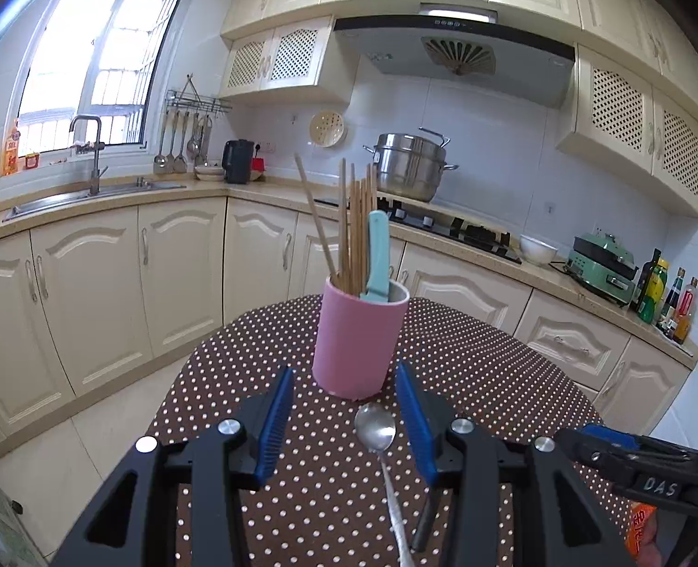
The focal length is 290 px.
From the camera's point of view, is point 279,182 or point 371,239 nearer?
point 371,239

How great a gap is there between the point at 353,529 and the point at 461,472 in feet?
0.48

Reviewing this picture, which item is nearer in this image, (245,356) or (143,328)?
(245,356)

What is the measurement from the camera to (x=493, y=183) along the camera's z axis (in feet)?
3.78

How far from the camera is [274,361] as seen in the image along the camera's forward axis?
30.5 centimetres

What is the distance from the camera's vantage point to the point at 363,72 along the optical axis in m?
1.27

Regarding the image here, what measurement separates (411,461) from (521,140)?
1379 millimetres

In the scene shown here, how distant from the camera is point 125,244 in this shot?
2.531ft

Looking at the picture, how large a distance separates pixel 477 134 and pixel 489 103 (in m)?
0.19

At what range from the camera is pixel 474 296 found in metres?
0.79

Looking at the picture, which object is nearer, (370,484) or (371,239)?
(370,484)

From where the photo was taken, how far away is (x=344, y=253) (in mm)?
297

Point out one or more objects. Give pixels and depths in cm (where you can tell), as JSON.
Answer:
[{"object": "light-blue-handled utensil", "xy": [378, 254], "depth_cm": 29.6}, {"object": "sink", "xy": [94, 193]}, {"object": "steel spoon", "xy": [378, 435], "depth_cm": 22.6}, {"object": "pink cup", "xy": [360, 345], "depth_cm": 25.0}, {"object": "steel pot", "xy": [409, 165], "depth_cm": 98.4}, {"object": "brown polka-dot table", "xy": [504, 375], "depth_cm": 35.2}]

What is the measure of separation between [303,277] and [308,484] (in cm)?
91.2

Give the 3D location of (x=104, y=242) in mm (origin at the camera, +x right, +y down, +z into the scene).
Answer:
(-811, -151, 689)

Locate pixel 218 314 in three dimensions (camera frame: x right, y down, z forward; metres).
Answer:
(-0.657, 0.150, 1.330)

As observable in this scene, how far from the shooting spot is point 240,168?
1.31 meters

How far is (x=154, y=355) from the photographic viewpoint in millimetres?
1013
